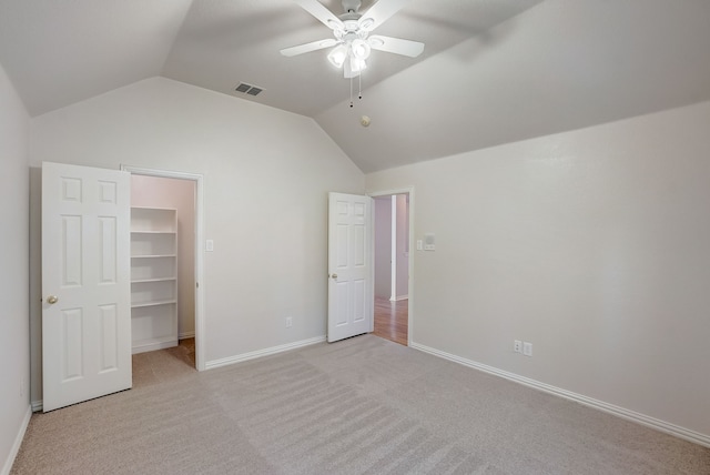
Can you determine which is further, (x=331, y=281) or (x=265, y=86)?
(x=331, y=281)

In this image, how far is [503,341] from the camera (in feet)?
10.9

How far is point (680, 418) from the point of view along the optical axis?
2.35 m

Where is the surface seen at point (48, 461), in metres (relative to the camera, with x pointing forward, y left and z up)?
(2.04, 1.93, -1.40)

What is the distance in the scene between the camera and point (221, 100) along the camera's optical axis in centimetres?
354

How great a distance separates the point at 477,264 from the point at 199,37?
3.30 m

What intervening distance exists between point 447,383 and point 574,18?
121 inches

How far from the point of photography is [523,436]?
231cm

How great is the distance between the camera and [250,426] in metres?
2.42

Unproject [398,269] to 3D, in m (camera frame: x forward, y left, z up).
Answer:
(7.39, -1.00, -0.72)

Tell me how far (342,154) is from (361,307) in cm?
221

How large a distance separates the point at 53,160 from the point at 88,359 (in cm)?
170

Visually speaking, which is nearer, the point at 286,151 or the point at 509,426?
the point at 509,426

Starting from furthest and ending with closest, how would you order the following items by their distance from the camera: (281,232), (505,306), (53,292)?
(281,232)
(505,306)
(53,292)

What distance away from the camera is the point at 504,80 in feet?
8.80

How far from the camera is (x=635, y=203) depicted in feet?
8.38

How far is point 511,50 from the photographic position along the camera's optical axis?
2.43 metres

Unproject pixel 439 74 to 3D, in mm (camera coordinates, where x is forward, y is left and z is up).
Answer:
(2875, -753, 1442)

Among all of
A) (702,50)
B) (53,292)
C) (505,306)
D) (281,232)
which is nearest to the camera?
(702,50)

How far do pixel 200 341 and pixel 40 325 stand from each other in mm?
1270

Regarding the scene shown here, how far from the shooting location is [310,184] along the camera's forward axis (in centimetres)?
429

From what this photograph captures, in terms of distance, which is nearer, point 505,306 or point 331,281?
point 505,306

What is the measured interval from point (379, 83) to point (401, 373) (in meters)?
2.98
